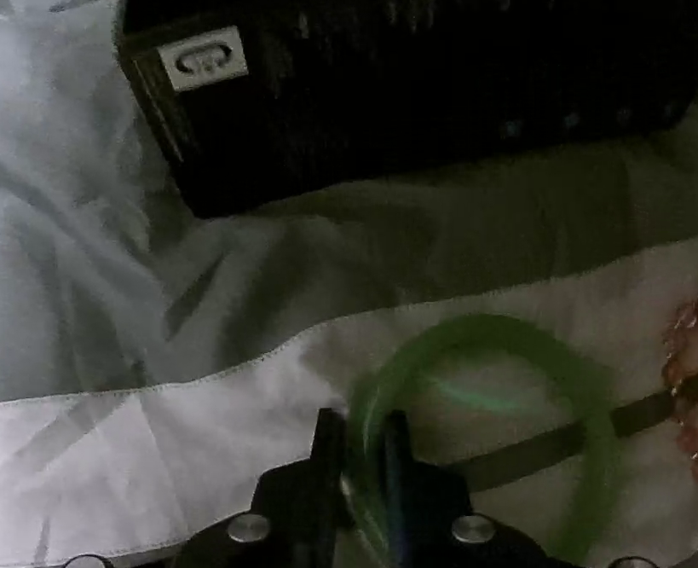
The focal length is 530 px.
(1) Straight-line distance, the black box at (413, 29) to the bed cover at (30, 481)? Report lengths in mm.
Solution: roughly 140 millimeters
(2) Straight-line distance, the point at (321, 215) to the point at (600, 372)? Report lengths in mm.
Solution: roughly 87 millimeters
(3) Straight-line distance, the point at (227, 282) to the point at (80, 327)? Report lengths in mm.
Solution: roughly 42 millimeters
